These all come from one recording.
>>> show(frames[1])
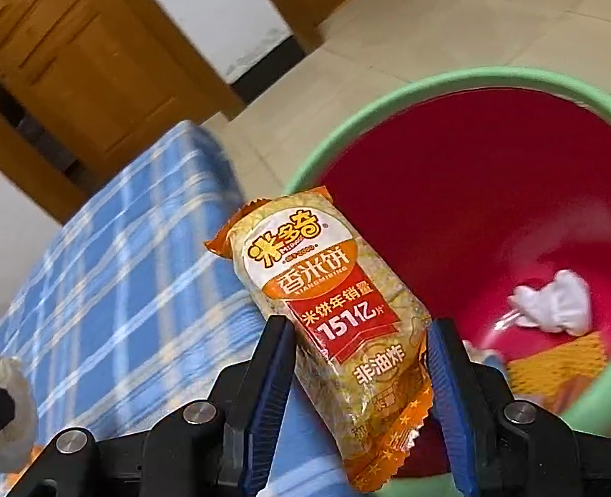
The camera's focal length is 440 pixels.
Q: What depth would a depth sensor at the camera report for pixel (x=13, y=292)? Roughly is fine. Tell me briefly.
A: Pixel (x=13, y=292) sits about 1882mm away.
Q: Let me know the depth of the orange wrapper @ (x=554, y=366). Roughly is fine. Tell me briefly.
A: Approximately 325mm.
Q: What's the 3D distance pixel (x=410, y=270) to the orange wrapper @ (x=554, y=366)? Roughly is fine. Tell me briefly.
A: Somewhere around 154mm.
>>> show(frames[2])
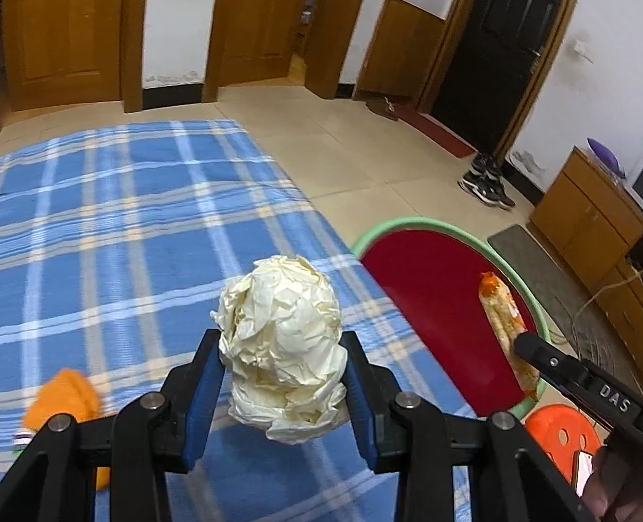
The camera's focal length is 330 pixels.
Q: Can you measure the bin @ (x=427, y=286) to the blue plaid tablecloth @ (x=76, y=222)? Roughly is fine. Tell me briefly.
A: Straight line: 409mm.
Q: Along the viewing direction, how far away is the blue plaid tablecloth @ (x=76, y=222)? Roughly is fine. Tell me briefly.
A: Roughly 210mm from the viewpoint.
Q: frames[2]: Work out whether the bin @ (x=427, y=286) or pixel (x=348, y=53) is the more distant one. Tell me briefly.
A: Looks like pixel (x=348, y=53).
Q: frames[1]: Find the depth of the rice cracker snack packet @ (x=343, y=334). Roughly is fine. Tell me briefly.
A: I'd estimate 119mm.
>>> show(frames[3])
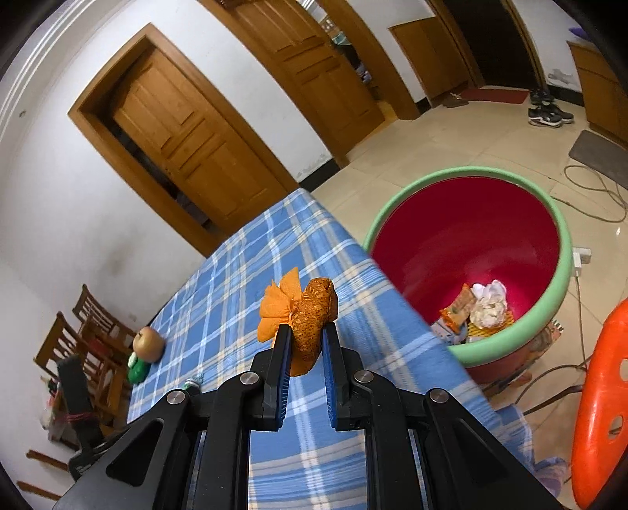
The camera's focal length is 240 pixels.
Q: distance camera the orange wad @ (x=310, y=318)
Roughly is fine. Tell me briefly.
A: 116mm.
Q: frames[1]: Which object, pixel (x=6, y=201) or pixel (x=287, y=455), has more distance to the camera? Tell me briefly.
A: Pixel (x=6, y=201) lies farther out.
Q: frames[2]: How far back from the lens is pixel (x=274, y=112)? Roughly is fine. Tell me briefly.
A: The depth is 1753mm.
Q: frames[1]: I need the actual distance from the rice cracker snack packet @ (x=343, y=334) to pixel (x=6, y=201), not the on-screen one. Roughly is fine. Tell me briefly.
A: Around 2066mm.
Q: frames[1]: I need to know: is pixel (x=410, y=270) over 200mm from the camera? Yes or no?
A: Yes.
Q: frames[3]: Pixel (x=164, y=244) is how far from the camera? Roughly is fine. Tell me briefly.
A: It's 1771mm away.
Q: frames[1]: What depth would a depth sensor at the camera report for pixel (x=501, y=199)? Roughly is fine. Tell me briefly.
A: I'd estimate 309mm.
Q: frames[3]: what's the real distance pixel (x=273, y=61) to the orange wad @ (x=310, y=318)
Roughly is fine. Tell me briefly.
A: Approximately 1961mm.
